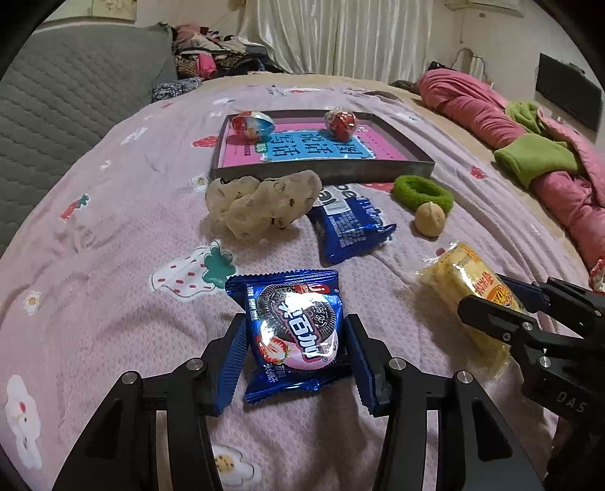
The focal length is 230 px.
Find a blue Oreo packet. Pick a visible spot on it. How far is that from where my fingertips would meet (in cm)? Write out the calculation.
Where the fingertips would meet: at (298, 319), depth ≈ 13.1 cm
Blue Oreo packet: at (293, 309), depth ≈ 11.9 cm
Ahead = object depth - fingertip depth = 11.9 - 13.1 = -1.2 cm
Right of the fingertips ≈ -0.2 cm
Down from the fingertips ≈ -0.9 cm
Straight-line distance = sqrt(ahead^2 + right^2 + down^2) = sqrt((-1.2)^2 + (-0.2)^2 + (-0.9)^2) = 1.5 cm
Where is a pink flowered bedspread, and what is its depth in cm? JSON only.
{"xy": [135, 190], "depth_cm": 24.5}
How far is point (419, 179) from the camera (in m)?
0.262
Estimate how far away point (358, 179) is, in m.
0.281
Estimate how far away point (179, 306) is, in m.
0.147
